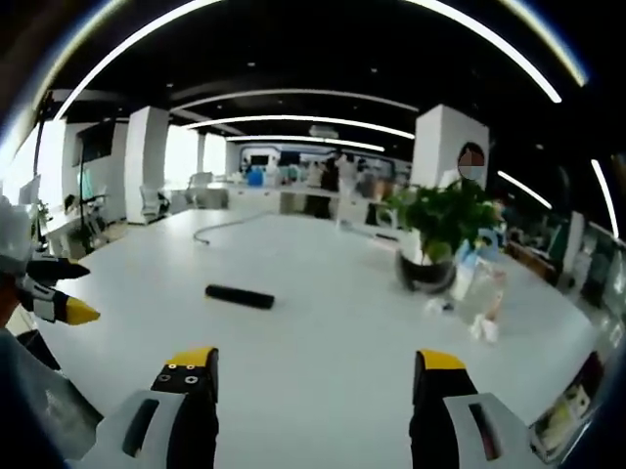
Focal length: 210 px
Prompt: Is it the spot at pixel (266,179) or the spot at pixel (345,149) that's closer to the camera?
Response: spot at pixel (266,179)

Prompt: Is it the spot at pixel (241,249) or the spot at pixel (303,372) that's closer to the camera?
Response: spot at pixel (303,372)

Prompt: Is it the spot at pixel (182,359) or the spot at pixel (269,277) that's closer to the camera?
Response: spot at pixel (182,359)

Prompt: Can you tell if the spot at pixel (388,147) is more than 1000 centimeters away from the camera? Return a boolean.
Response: false

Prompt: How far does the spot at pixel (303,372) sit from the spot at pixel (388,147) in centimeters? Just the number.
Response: 620.5

